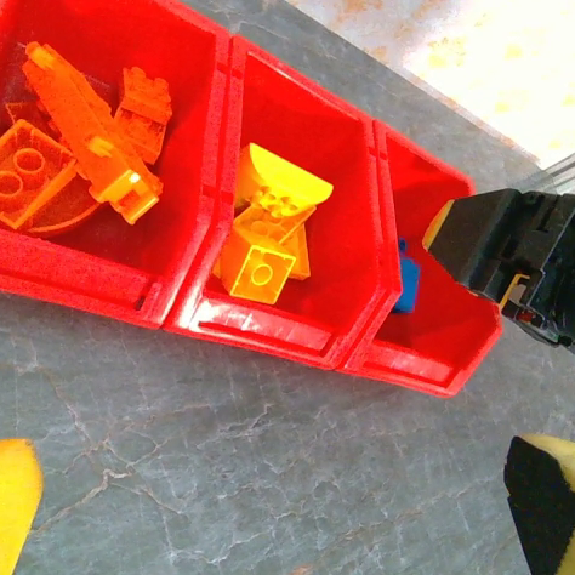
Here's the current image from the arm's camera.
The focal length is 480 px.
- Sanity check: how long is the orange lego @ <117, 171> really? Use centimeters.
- Around 10.0 centimeters
